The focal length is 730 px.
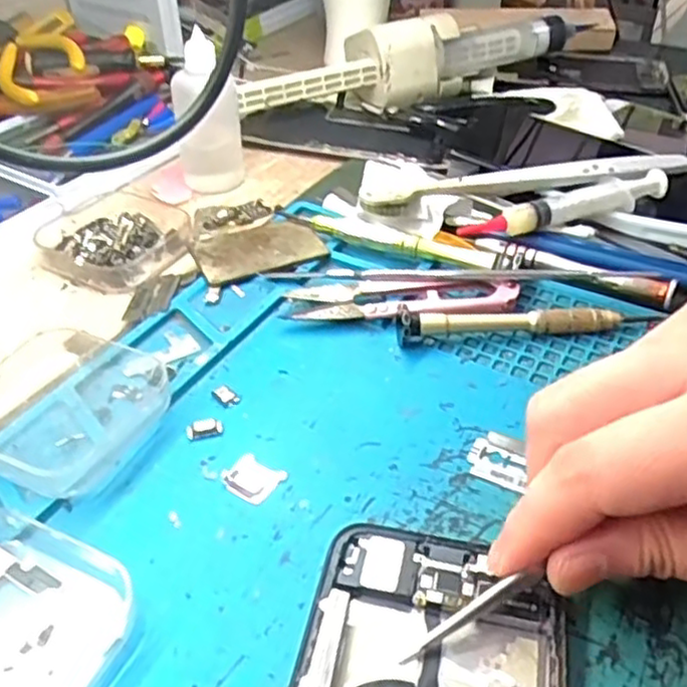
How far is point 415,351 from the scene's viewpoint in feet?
0.987

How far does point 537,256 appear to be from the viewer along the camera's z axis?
0.344 m

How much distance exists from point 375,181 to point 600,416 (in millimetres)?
212

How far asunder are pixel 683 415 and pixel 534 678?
8.3 cm

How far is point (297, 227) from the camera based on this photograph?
361mm

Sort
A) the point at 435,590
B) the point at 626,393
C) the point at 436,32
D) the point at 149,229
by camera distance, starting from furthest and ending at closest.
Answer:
the point at 436,32
the point at 149,229
the point at 435,590
the point at 626,393

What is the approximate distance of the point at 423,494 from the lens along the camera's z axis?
9.67 inches

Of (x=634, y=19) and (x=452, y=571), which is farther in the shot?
(x=634, y=19)

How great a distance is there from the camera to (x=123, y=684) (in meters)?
0.198

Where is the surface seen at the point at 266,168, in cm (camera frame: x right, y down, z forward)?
(-4.6, -10.4, 43.2)

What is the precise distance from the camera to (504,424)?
0.885ft

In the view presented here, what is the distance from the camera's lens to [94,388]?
28.3 centimetres

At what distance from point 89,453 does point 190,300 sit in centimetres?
9.2

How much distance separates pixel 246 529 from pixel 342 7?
1.314 feet

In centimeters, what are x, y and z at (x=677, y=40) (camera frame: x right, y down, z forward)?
(26.9, -24.4, 58.6)

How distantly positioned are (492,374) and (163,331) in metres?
0.139

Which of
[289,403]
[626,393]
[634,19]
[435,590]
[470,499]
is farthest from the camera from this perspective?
[634,19]

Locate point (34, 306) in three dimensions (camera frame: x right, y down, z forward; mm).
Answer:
(-143, -17, 336)

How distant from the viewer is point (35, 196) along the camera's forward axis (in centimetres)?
39.4

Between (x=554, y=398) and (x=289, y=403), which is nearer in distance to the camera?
(x=554, y=398)

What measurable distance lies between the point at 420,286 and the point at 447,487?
4.12 inches

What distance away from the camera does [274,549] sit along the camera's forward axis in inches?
9.05
